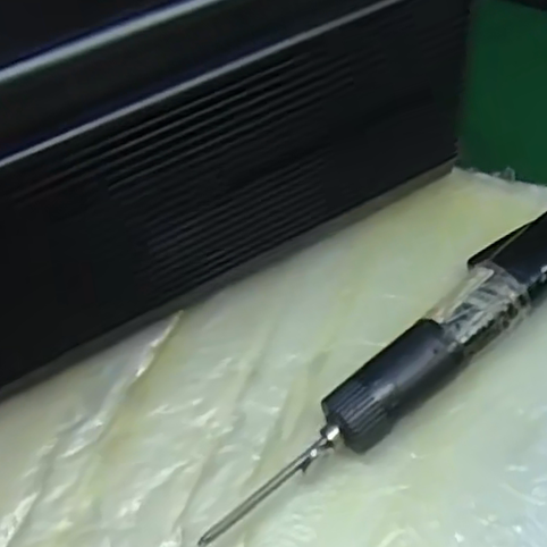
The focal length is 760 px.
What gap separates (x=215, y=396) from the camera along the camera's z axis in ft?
1.382

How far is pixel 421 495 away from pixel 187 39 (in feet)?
0.779

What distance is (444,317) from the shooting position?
38.3 cm

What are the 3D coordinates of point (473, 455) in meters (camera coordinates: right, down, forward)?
(0.099, 0.090, 0.375)

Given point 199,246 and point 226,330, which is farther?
point 226,330

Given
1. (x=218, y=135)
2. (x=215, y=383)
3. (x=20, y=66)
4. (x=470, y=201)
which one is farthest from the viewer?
(x=470, y=201)

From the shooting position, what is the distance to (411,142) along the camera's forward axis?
40.8 cm

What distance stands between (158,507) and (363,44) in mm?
248

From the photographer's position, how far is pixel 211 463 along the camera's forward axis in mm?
396

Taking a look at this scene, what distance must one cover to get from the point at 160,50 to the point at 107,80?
0.025 meters

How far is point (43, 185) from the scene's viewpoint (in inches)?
12.66

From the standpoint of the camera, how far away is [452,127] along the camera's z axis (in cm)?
41.0

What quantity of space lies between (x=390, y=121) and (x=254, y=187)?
8.3cm

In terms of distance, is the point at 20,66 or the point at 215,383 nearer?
the point at 20,66

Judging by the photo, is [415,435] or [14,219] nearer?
[14,219]

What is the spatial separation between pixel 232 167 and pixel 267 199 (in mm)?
36

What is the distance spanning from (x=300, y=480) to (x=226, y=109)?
0.181 metres

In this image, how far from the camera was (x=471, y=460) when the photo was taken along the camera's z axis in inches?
14.72

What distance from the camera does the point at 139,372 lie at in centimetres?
43.7

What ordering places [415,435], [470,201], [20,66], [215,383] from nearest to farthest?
[20,66] → [415,435] → [215,383] → [470,201]

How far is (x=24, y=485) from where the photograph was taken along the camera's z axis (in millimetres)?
406

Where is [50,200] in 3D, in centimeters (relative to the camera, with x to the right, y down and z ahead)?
(-9.6, -3.2, 32.9)

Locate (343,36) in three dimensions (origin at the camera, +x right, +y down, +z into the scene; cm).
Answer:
(3.2, -10.9, 34.3)
